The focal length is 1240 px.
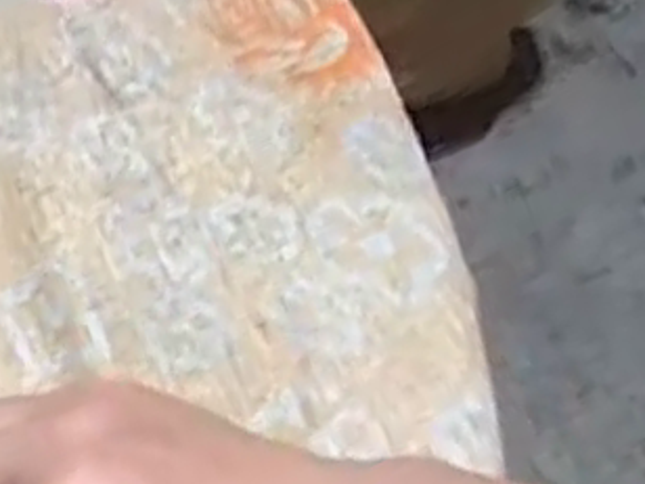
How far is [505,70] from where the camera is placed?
4.738 feet

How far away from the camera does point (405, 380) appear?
1.228 ft

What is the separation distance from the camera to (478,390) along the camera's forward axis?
37.4 cm

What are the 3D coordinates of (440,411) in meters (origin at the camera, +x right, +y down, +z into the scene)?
(0.033, 0.049, 0.369)

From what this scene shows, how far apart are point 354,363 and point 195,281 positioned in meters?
0.056

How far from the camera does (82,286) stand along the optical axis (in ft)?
1.238

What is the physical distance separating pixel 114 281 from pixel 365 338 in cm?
7.9

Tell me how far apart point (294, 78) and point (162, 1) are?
0.062 m

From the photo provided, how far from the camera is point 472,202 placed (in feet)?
4.437

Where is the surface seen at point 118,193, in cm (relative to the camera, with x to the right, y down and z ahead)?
(-6.7, -1.6, 40.7)

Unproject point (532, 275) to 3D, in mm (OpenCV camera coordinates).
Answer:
(203, 34, 1282)

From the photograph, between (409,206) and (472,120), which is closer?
(409,206)

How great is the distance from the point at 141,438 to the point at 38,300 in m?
0.119

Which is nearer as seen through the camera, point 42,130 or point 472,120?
point 42,130

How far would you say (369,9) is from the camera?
133.2cm

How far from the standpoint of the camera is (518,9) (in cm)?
137.4

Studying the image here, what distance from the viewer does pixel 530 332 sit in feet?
4.133

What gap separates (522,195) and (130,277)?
39.10 inches

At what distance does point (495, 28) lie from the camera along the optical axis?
54.34 inches

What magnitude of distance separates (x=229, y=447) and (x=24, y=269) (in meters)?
0.132
